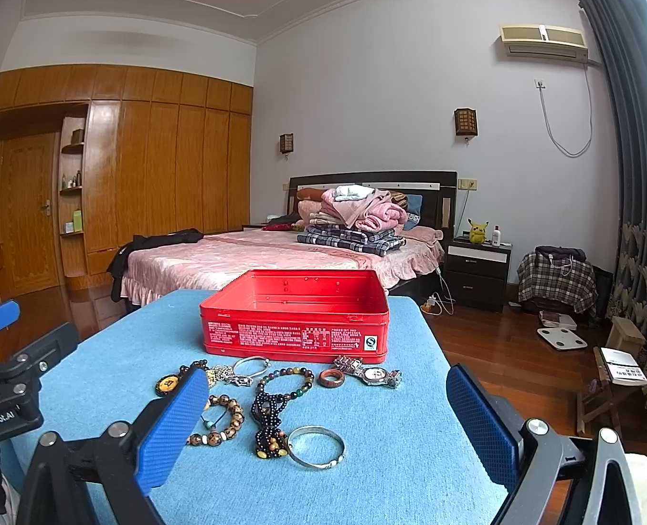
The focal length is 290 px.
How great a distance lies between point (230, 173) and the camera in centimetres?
372.9

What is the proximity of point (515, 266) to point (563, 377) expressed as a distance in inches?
49.71

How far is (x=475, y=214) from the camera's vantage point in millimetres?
2220

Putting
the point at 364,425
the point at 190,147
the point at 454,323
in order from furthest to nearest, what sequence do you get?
the point at 190,147 → the point at 454,323 → the point at 364,425

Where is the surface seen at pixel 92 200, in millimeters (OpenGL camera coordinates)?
(-2432, 710, -2343)

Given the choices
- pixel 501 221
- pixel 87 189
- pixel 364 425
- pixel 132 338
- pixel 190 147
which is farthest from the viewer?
pixel 190 147

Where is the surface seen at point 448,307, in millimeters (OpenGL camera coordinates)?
(917, -323, -2001)

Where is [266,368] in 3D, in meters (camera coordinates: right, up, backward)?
(-0.069, -0.127, -0.332)

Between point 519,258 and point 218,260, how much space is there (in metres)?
2.20

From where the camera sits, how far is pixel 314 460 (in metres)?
0.19

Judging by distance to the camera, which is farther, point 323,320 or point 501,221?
point 501,221

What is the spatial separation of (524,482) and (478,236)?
2.19 metres

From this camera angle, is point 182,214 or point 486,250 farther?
point 182,214

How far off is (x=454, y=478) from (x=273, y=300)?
0.47 meters

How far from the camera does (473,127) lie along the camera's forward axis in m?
2.05

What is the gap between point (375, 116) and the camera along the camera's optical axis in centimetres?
266.4

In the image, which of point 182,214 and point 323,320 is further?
point 182,214

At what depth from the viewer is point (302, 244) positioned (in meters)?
1.78

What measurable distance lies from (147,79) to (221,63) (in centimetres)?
113.6

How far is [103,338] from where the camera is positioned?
0.38 m

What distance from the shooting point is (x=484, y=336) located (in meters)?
1.50

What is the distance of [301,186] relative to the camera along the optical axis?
337.6 cm

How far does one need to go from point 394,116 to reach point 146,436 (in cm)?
297.1
